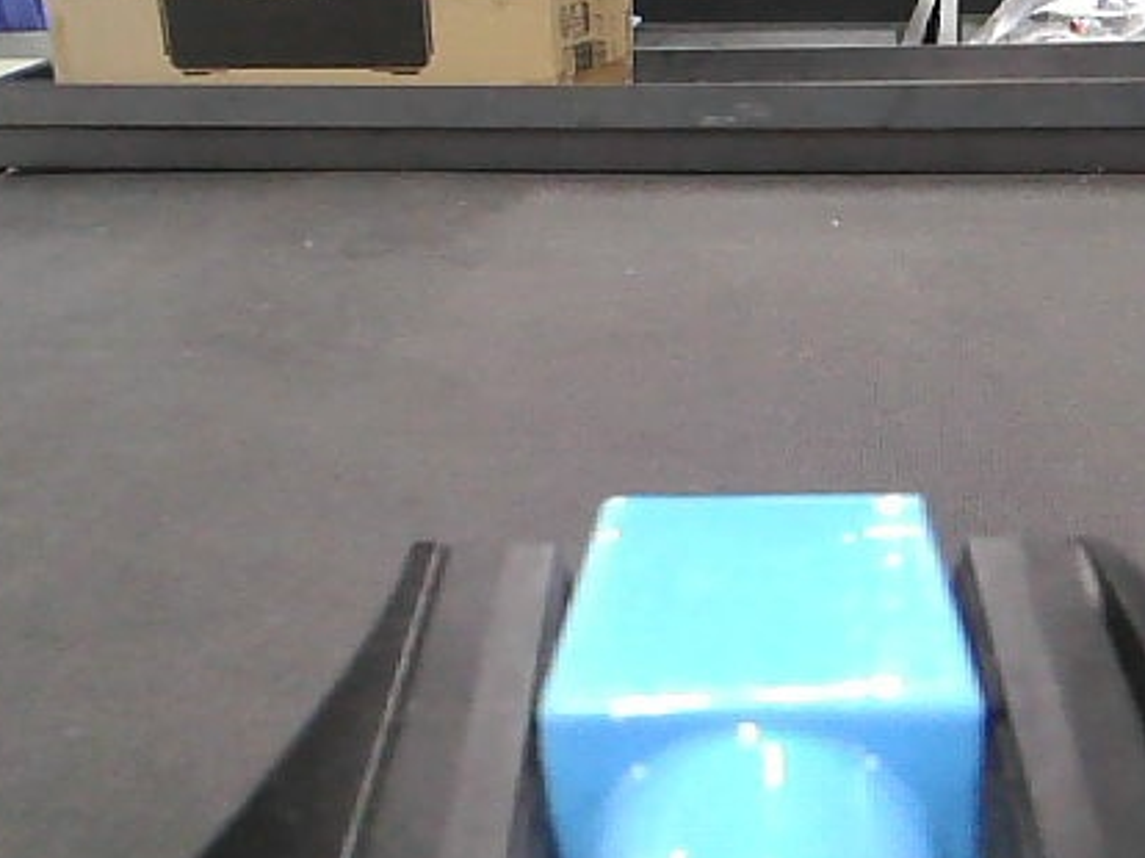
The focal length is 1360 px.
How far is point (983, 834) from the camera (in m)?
0.09
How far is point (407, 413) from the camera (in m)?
0.77
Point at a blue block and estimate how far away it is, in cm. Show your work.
Location: (764, 696)
Edge pixels: (540, 737), (983, 737)
Size in pixels = 983 − 540 = 443 px
Real size ≈ 2.9 cm
Distance = focal length × real size / size in pixels = 1360 × 2.9 / 443 = 8.9 cm
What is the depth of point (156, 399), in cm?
79.8
